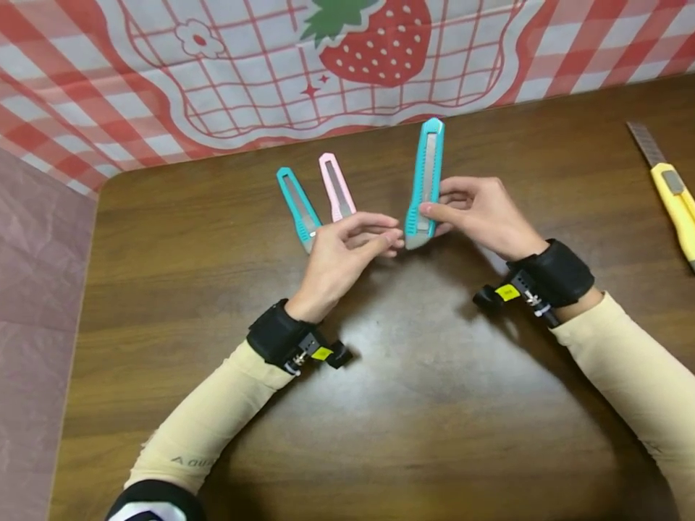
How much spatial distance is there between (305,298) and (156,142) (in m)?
0.378

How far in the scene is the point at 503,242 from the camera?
33.3 centimetres

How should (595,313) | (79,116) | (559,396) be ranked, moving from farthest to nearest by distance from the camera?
1. (79,116)
2. (559,396)
3. (595,313)

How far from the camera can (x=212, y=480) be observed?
39.6cm

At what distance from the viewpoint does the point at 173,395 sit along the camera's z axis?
427mm

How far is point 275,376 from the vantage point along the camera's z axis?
356 millimetres

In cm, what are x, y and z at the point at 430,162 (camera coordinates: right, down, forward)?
(9.2, -12.1, 38.9)

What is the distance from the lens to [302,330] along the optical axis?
34.5 centimetres

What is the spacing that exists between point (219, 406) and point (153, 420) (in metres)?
0.140

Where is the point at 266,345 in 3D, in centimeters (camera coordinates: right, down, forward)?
(-7.8, 9.1, 33.9)

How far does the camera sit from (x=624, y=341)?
30.5cm

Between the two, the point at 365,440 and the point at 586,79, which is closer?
the point at 365,440

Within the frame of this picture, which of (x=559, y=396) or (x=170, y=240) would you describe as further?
(x=170, y=240)

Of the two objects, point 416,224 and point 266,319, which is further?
point 416,224

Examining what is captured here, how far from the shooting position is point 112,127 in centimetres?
47.4

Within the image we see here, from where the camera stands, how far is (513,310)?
412 mm

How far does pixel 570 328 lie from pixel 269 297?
0.339 meters

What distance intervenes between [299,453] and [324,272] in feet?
0.754

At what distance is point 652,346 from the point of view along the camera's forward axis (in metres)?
0.300

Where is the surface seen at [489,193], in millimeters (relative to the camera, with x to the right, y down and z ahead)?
(142, -74, 351)

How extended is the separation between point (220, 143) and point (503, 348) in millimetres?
502

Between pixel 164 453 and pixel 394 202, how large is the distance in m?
0.406

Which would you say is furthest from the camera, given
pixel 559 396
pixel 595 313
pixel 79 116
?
pixel 79 116
